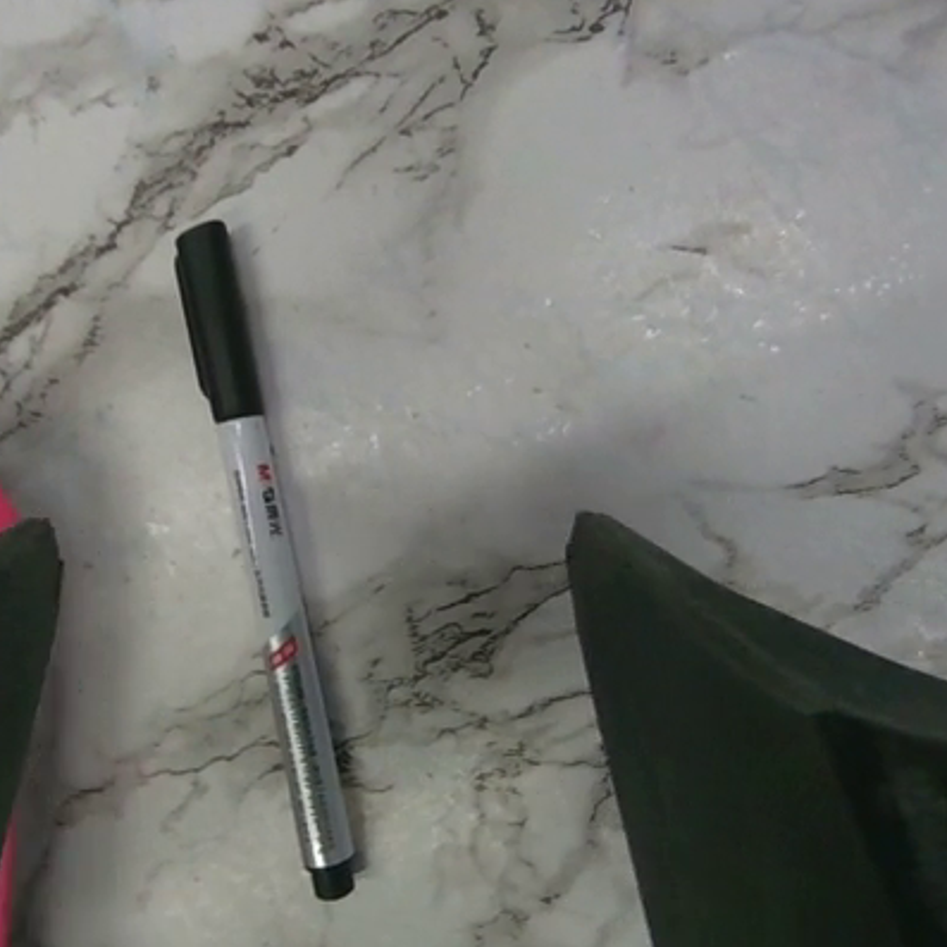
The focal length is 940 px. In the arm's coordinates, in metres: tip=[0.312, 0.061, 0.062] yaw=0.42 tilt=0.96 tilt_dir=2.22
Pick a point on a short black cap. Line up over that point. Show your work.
Short black cap: pixel (332, 883)
Going straight down, the gripper lands at: (393, 523)
Offset right in the picture ≈ -0.014 m
Offset up in the picture ≈ -0.075 m
Picture right, in the arm's axes = (cos(yaw), sin(yaw)) = (cos(0.42), sin(0.42)) = (0.913, 0.408)
Picture up, in the arm's axes = (-sin(yaw), cos(yaw)) = (-0.408, 0.913)
Move = offset right × picture right + offset up × picture up = -0.014 × (0.913, 0.408) + (-0.075) × (-0.408, 0.913) = (0.018, -0.074) m
Target = tip + move = (0.312, 0.061) + (0.018, -0.074) = (0.330, -0.013) m
Distance to move = √(0.018² + (-0.074)²) = 0.076 m
Lined up already (within 0.02 m)? 0.076 ≥ 0.02, so no
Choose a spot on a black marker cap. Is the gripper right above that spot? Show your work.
Black marker cap: pixel (206, 258)
Going straight down, the gripper lands at: (393, 523)
Offset right in the picture ≈ -0.038 m
Offset up in the picture ≈ 0.055 m
Picture right, in the arm's axes = (cos(yaw), sin(yaw)) = (cos(0.42), sin(0.42)) = (0.913, 0.408)
Picture up, in the arm's axes = (-sin(yaw), cos(yaw)) = (-0.408, 0.913)
Move = offset right × picture right + offset up × picture up = -0.038 × (0.913, 0.408) + 0.055 × (-0.408, 0.913) = (-0.057, 0.035) m
Target = tip + move = (0.312, 0.061) + (-0.057, 0.035) = (0.255, 0.096) m
Distance to move = √((-0.057)² + 0.035²) = 0.067 m
Lined up (within 0.02 m)? 0.067 ≥ 0.02, so no
